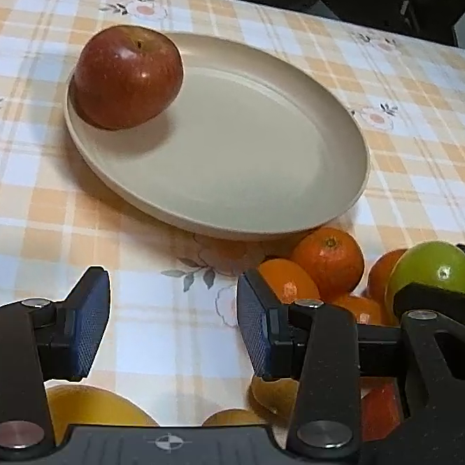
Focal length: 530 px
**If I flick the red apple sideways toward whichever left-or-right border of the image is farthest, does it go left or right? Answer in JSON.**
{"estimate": "right"}

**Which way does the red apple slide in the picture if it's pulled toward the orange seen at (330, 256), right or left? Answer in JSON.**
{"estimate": "right"}

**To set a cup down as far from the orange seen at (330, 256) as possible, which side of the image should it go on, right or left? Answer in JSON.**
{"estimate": "left"}

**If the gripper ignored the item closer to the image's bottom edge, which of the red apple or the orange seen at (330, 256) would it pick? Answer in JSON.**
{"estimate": "the red apple"}

